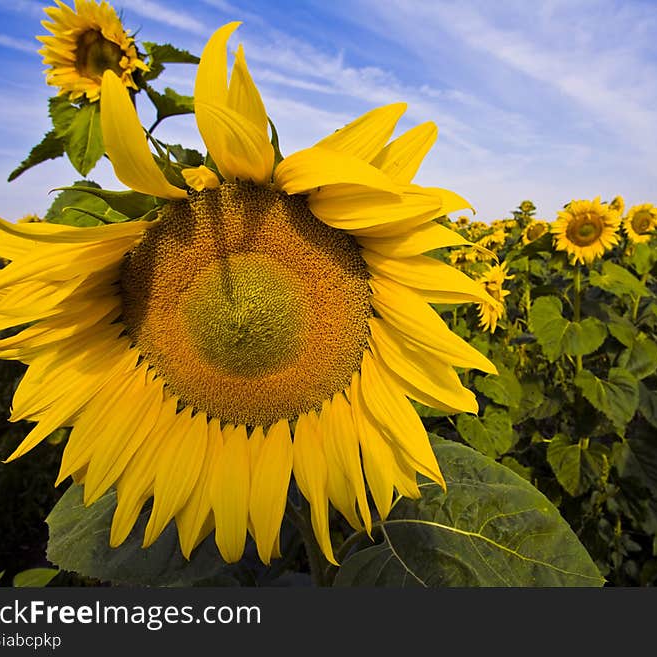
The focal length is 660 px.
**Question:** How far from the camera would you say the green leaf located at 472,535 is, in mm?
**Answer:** 405 mm

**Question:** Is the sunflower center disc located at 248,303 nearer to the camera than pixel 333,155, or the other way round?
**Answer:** pixel 333,155

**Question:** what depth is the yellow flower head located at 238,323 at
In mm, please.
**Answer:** 346 mm

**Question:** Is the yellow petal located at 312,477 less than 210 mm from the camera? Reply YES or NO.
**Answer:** NO

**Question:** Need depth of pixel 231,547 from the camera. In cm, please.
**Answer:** 35.9 cm

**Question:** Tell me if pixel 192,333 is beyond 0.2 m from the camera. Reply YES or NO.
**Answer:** YES

